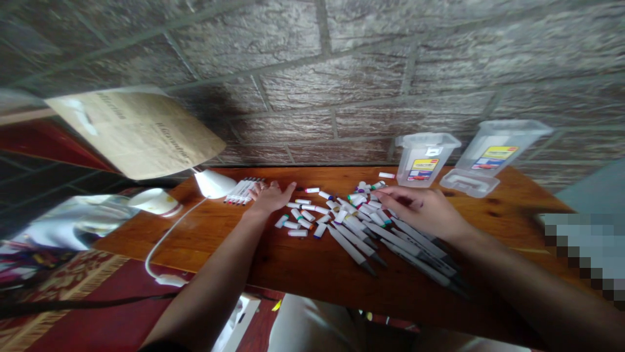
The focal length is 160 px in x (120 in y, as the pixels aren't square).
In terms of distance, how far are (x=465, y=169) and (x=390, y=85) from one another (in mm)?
299

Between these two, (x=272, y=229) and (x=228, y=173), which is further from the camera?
(x=228, y=173)

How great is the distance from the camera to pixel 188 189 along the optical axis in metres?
0.509

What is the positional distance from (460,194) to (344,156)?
29.5cm

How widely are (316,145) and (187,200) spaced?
0.444 metres

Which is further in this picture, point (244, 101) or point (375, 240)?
point (244, 101)

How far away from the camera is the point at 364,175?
43.5cm

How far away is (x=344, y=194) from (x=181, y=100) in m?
0.540

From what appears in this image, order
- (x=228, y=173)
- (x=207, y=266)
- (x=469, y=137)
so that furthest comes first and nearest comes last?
(x=228, y=173)
(x=469, y=137)
(x=207, y=266)

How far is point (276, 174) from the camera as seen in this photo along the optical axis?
510 mm

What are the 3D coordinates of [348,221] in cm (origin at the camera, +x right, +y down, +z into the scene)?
(6.4, 11.2, 30.1)

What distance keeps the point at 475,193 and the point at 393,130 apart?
0.808ft

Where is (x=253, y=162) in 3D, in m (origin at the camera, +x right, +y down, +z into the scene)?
(-0.232, -0.075, 0.578)

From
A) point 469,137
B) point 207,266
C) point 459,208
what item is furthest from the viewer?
point 469,137

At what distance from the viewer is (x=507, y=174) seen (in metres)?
0.364

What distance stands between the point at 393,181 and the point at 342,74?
32.8 centimetres

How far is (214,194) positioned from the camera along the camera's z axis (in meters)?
0.437

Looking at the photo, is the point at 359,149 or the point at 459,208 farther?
the point at 359,149

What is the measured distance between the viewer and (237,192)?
0.440m

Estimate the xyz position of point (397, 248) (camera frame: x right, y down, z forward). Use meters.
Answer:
(0.130, 0.150, 0.247)

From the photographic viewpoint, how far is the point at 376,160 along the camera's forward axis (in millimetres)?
469

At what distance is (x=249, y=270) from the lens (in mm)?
258

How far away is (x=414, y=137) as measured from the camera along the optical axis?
0.320m
